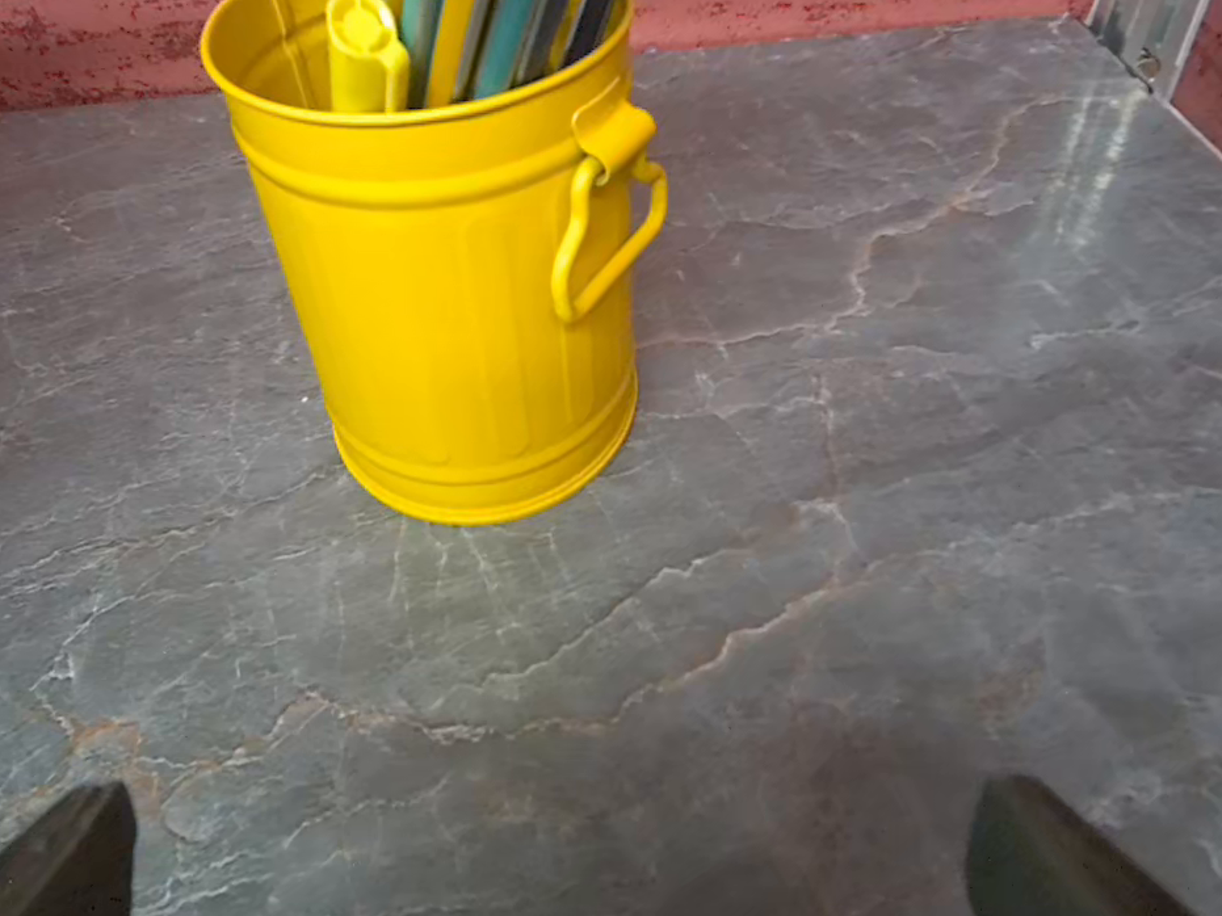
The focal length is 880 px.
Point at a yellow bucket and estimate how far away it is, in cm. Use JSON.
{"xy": [461, 242], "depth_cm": 18.1}
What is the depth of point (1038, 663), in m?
0.197
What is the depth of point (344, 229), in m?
0.182
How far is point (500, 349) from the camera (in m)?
0.202
